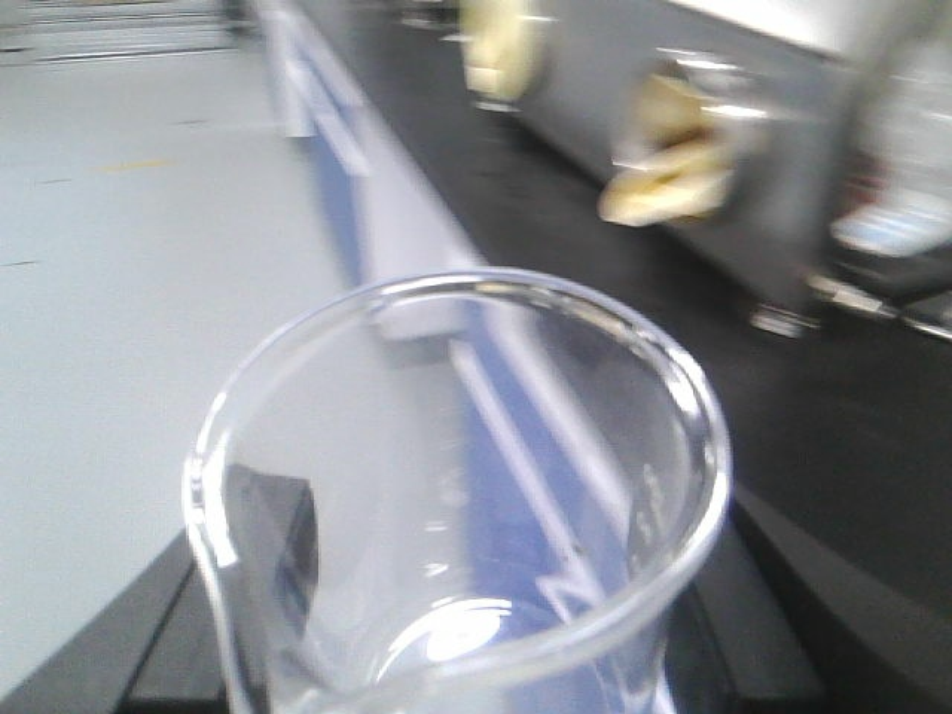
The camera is 0.38 metres above the work surface.
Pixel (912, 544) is 0.00 metres above the work surface.
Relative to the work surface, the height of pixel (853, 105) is 0.21 metres.
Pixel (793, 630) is 0.31 metres above the work surface.
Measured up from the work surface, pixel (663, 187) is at 0.10 metres.
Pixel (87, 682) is 0.31 metres above the work surface.
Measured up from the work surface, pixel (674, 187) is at 0.10 metres.
